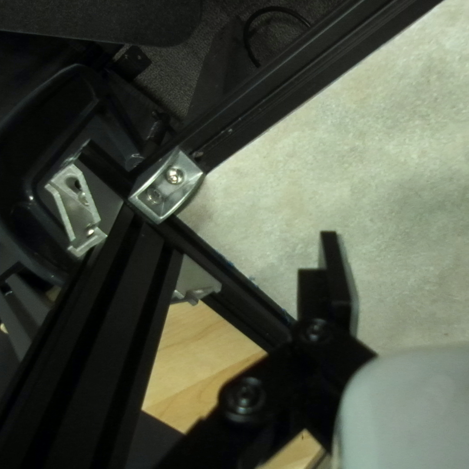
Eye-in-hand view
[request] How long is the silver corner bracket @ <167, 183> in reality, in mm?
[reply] Approx. 35 mm
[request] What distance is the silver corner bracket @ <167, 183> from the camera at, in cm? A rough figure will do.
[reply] Approx. 23 cm
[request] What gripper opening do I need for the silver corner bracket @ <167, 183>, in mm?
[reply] Approx. 23 mm
